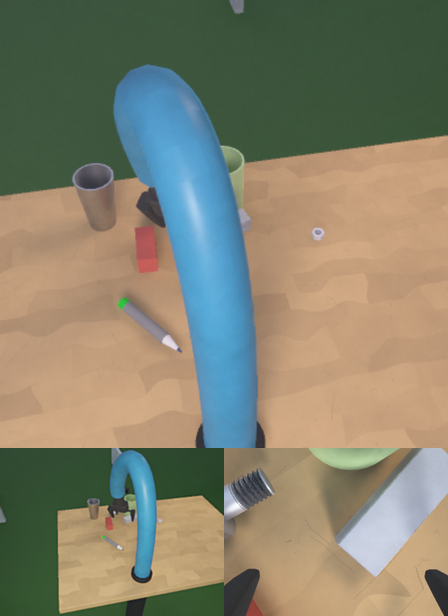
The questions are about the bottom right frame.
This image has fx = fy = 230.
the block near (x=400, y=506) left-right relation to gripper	right
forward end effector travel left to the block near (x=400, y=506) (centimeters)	1.4
